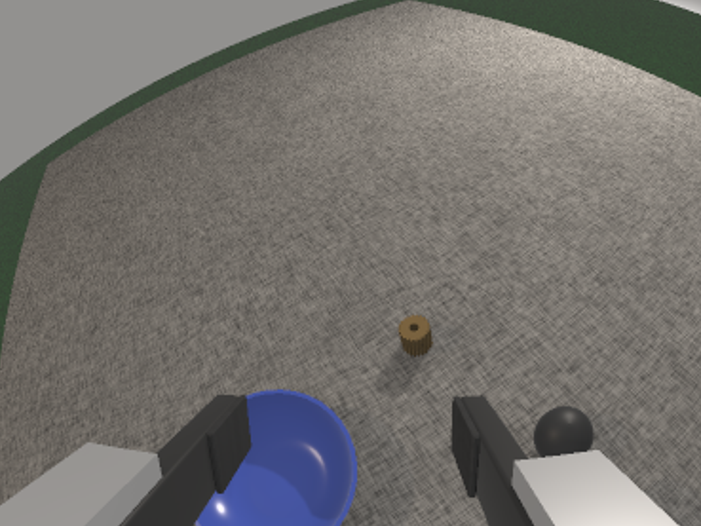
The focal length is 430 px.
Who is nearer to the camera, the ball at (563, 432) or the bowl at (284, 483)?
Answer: ball
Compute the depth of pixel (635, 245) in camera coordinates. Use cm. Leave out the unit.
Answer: 34.4
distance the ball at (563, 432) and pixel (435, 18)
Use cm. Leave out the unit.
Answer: 98.9
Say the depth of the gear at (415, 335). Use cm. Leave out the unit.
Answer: 31.5
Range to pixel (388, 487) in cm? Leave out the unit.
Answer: 26.3
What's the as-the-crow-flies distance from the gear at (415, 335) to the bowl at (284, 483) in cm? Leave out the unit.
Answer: 14.5
